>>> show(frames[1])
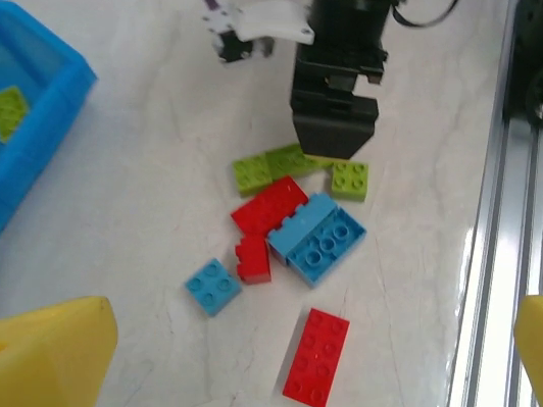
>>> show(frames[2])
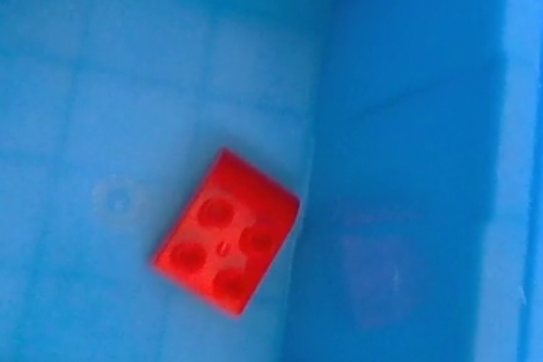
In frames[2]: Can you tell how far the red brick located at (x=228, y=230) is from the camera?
Approximately 20.3 centimetres
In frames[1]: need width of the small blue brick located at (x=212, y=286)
Approximately 3.3 centimetres
